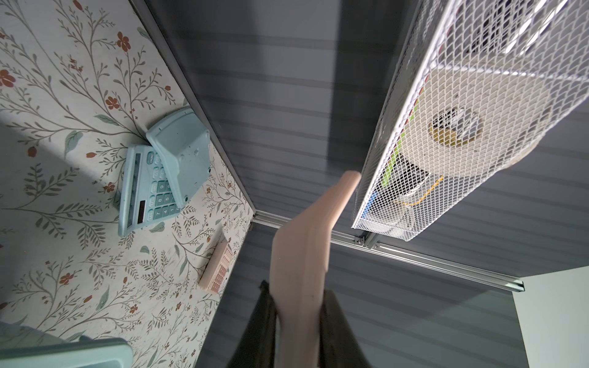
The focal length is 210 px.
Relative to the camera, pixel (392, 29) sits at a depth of 25.1cm.
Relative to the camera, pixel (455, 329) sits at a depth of 63.1cm.
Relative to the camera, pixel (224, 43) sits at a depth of 32.4cm.
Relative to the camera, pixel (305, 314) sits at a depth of 7.8cm.
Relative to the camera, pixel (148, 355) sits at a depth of 40.3cm.
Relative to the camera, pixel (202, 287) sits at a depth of 51.9cm.
